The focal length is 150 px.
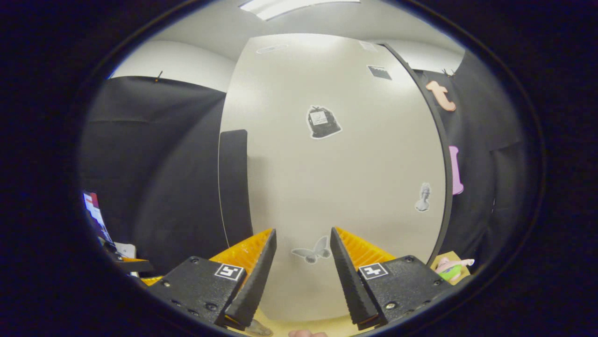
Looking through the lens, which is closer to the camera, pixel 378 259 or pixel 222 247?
pixel 378 259

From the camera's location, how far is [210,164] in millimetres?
873

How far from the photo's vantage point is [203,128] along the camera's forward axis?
93.1cm

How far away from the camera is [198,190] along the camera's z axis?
819mm

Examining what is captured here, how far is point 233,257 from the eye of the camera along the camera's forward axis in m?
0.089

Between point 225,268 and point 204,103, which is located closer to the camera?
point 225,268

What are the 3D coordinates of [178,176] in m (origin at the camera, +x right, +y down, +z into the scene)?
(-0.882, 0.041, 0.831)

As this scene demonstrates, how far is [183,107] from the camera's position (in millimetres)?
797

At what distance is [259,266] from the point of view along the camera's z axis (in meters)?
0.085

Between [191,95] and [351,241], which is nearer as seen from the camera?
[351,241]

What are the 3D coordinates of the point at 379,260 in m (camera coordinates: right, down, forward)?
(0.058, 0.072, 0.079)

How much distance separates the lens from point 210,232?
74.5 cm

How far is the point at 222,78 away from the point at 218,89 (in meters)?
0.174

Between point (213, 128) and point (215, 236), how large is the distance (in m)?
0.847

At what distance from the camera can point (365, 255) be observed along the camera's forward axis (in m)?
0.091

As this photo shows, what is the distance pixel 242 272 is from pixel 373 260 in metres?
0.089

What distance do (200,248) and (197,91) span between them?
135.3 centimetres
